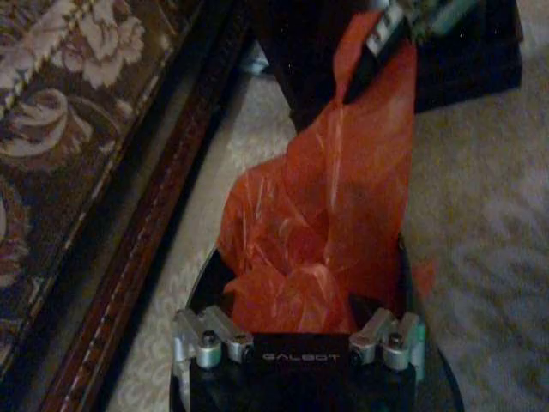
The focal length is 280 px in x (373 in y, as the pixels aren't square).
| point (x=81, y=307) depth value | 595 mm |
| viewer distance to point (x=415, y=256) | 451 mm |
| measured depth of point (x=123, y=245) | 673 mm |
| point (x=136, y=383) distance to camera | 664 mm |
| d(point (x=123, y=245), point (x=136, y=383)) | 249 mm |
